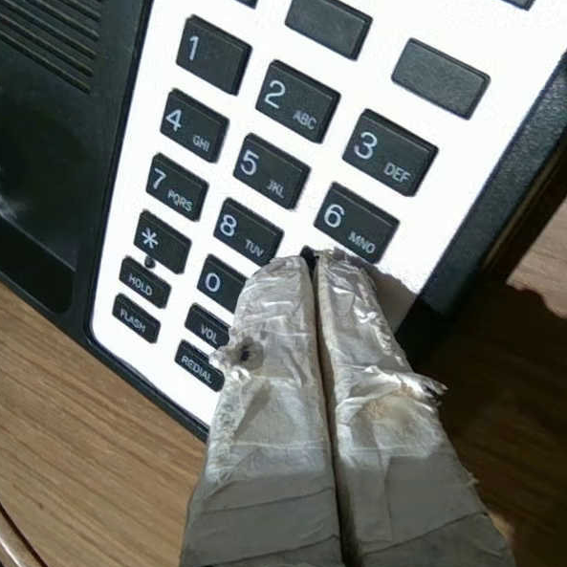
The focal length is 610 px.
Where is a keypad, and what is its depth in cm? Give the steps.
Position in the image: (265, 173)
Endpoints: (239, 154), (302, 190)
Apparent size = sqrt((302 - 239)^2 + (190 - 154)^2) = 73 px
Physical size ≈ 1.5 cm
Depth = focal length * physical size / apparent size = 610 * 1.5 / 73 = 12.5 cm
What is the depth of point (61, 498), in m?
0.260
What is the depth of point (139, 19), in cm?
12.1
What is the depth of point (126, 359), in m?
0.169
